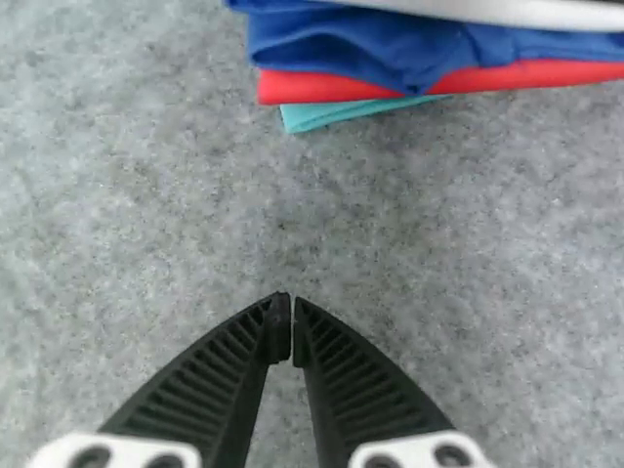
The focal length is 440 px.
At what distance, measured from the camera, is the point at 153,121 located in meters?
0.15

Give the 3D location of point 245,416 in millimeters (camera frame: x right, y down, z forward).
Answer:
(-14, 40, 97)

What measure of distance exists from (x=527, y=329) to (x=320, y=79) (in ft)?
0.31

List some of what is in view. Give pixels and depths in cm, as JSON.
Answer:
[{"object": "blue shirt", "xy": [390, 44], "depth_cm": 10.0}]

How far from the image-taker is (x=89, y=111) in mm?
152

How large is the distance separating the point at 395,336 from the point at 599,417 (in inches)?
2.46

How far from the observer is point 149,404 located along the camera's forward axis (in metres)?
0.09

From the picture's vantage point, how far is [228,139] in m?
0.15

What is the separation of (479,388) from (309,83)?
0.332 ft

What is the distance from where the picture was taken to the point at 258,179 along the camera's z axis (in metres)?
0.14

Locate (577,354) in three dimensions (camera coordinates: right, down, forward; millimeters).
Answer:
(78, 35, 128)

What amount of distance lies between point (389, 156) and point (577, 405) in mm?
92

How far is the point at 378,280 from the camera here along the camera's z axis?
13.7cm

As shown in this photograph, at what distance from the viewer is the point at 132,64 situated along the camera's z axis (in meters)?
0.15

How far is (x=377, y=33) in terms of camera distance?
9.7cm
